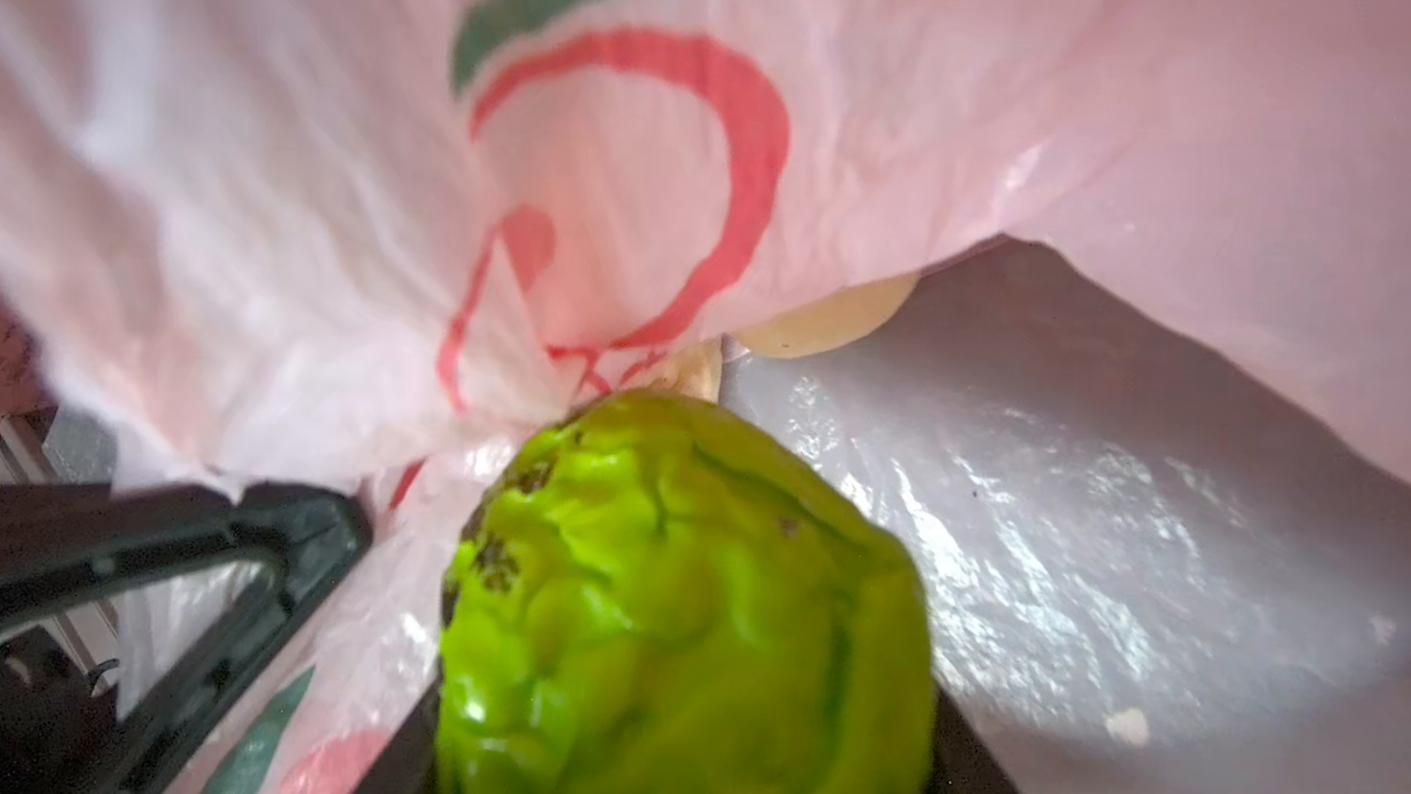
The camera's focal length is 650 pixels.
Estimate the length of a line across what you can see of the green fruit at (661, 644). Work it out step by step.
True size ~ 5.6 cm
Edges: (442, 644), (929, 644)
Size in the image = 929 - 442 = 487 px
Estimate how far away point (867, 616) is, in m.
0.073
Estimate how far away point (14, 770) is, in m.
0.101
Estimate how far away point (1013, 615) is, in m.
0.181
